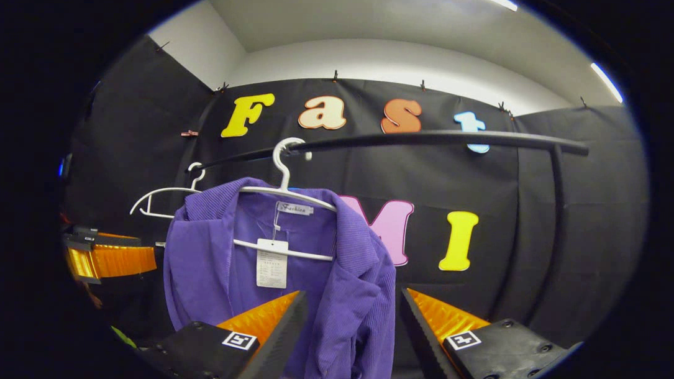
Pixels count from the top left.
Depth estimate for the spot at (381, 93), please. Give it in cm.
about 92.0 cm
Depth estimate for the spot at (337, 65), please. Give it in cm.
about 130.3 cm
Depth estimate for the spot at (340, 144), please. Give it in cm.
about 24.4 cm
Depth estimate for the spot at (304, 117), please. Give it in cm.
about 90.1 cm
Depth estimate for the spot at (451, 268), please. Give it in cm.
about 64.9 cm
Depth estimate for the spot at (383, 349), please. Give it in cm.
about 23.6 cm
